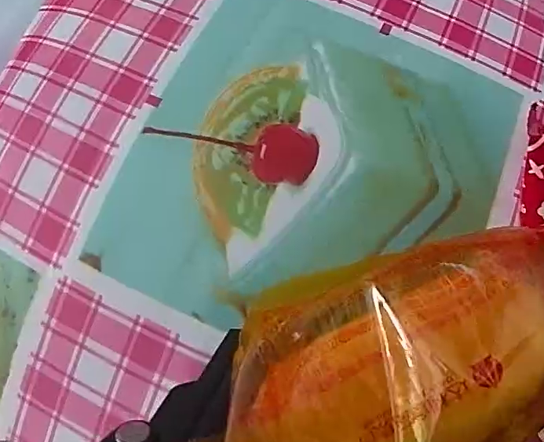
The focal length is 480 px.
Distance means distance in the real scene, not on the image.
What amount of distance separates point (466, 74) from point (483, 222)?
55mm

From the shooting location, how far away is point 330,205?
14.8 cm

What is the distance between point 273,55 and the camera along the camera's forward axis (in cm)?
15.9

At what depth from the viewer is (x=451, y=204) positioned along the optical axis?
0.482ft

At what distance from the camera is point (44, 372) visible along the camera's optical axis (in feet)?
0.443

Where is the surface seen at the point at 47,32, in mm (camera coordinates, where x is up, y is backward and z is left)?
(71, -166, 93)

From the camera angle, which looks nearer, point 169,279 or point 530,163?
point 530,163

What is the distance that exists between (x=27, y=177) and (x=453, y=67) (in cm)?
15.4

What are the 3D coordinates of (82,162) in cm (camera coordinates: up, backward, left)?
(1.9, -15.2, 6.4)

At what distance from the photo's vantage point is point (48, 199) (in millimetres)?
149

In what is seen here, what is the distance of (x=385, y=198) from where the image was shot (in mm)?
148

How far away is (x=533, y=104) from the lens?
0.153 m

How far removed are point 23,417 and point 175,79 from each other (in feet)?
0.395

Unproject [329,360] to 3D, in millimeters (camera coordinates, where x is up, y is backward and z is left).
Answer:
(-25, -83, -10)

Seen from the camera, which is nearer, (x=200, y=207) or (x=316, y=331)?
(x=316, y=331)

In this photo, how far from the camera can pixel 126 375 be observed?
13.5 cm

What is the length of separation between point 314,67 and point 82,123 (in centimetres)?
8.2

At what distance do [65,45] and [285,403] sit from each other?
15.0 centimetres

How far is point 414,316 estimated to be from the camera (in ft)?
0.271

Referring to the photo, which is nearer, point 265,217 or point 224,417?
point 224,417

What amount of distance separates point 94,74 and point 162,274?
2.95 inches
